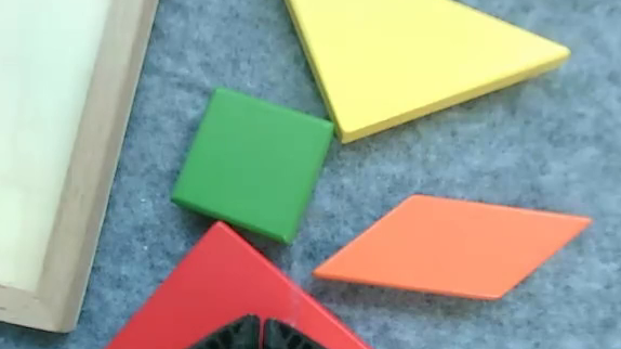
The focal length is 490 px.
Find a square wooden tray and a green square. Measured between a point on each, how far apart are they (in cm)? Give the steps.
Square wooden tray: at (94, 193), depth ≈ 13.2 cm
Green square: at (253, 164), depth ≈ 13.3 cm
Offset in the image plane ≈ 4.4 cm
Depth offset = 13.3 − 13.2 = 0.1 cm
Straight-line distance = √(offset in the image plane² + depth offset²) = √(4.4² + 0.1²) = 4.4 cm
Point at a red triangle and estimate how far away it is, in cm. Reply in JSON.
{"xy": [173, 340], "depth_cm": 12.7}
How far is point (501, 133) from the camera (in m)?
0.143
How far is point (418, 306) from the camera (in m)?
0.137
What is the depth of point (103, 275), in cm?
13.9
